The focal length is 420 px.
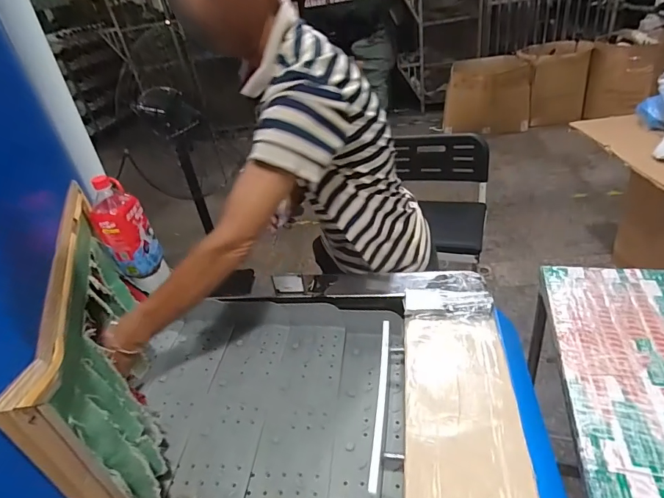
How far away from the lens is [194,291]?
65.7 centimetres

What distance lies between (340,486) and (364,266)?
0.474 m

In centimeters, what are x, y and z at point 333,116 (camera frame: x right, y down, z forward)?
(0.3, -21.8, 68.2)

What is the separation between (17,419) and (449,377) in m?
0.558

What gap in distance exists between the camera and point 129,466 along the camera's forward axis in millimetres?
540

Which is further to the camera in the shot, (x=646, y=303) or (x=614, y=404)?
(x=646, y=303)

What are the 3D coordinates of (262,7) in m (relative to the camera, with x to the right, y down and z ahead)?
(-0.109, -0.380, 0.655)

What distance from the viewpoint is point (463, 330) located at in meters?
0.740

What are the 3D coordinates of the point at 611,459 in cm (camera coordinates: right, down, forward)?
(40.5, 30.5, 60.3)

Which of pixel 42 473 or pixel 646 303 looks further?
pixel 646 303

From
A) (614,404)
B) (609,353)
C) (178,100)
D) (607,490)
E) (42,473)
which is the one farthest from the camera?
(178,100)

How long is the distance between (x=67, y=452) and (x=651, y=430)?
2.591ft

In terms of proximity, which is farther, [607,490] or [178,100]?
[178,100]

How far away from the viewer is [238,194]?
0.641 m

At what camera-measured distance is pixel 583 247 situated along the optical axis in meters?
2.164

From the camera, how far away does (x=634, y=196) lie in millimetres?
1736

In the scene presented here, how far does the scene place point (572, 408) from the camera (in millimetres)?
685

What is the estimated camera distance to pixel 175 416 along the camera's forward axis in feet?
2.391

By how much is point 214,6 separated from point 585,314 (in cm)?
87.0

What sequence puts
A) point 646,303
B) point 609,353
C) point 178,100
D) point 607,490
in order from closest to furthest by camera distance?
point 607,490
point 609,353
point 646,303
point 178,100

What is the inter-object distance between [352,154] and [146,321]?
455 mm

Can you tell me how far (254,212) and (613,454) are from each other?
64.6 cm

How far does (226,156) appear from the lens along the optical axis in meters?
1.511
